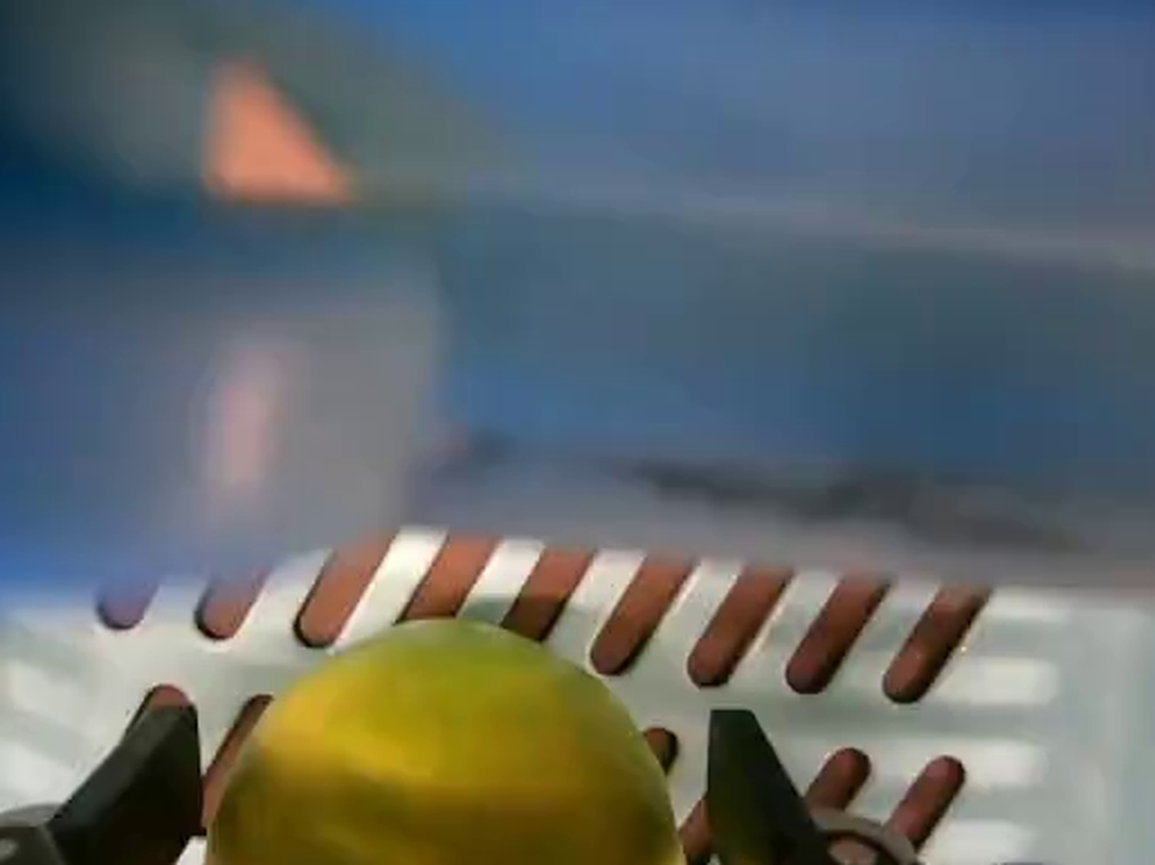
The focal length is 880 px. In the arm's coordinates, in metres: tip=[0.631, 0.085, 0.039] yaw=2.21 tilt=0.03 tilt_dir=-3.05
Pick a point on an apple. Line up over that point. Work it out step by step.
Apple: pixel (443, 800)
Going straight down, the gripper lands at: (461, 717)
Offset right in the picture ≈ -0.001 m
Offset up in the picture ≈ 0.001 m
Picture right, in the arm's axes = (cos(yaw), sin(yaw)) = (cos(2.21), sin(2.21)) = (-0.597, 0.803)
Picture up, in the arm's axes = (-sin(yaw), cos(yaw)) = (-0.803, -0.597)
Move = offset right × picture right + offset up × picture up = -0.001 × (-0.597, 0.803) + 0.001 × (-0.803, -0.597) = (0.000, -0.001) m
Target = tip + move = (0.631, 0.085) + (0.000, -0.001) = (0.631, 0.084) m
Length of the move = √(0.000² + (-0.001)²) = 0.001 m
Lined up to begin with (within 0.02 m)? 0.001 < 0.02, so yes
